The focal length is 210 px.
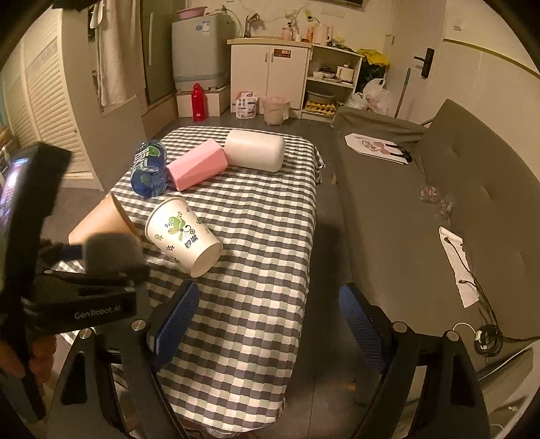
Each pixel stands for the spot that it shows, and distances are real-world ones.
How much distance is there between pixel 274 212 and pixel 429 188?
0.759 metres

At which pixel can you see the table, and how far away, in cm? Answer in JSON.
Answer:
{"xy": [257, 216], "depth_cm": 30.9}

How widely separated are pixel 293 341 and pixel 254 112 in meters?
2.001

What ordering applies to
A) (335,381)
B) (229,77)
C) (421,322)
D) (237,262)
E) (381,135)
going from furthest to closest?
(229,77), (381,135), (335,381), (421,322), (237,262)

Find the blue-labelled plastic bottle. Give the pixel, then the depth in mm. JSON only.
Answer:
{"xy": [149, 169], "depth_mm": 286}

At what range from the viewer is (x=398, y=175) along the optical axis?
79.8 centimetres

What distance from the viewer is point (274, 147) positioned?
34.0 cm

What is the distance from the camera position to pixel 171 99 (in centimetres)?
161.2

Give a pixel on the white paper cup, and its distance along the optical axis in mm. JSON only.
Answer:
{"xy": [184, 235], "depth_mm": 212}

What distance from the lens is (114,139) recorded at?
103.7 centimetres

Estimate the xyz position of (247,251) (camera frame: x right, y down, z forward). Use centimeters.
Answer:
(-2.9, 3.2, 26.8)

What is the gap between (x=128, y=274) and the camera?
0.136 m

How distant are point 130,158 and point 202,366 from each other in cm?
162.4

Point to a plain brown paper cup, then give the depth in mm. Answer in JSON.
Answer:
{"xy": [101, 221], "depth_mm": 191}

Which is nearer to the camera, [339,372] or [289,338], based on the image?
[289,338]

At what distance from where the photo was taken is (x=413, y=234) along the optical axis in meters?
0.582

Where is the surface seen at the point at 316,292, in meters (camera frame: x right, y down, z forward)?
(0.184, 0.258, 0.773)

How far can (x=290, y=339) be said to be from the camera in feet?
0.649

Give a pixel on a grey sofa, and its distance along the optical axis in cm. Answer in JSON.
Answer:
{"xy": [405, 209], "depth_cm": 65.7}

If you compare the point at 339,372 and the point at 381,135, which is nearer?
the point at 339,372

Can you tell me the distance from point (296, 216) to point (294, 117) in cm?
187.0

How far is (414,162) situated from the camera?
0.906 metres
